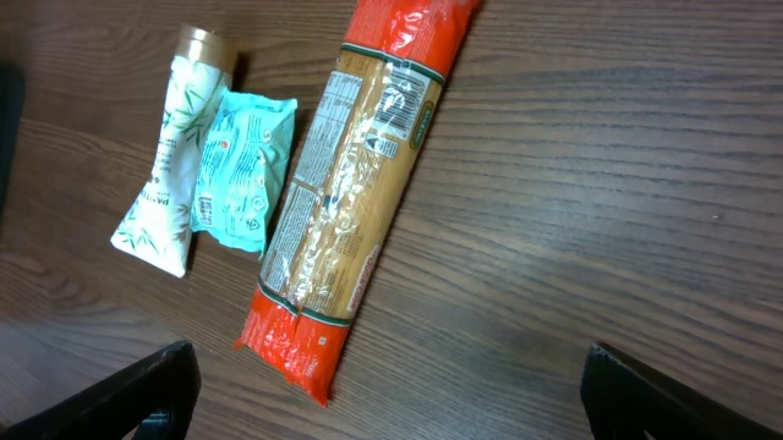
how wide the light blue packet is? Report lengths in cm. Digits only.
7.4

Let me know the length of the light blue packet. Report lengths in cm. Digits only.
12.9

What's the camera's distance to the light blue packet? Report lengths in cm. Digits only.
31.7

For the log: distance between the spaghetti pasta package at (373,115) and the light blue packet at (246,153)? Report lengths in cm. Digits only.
11.8

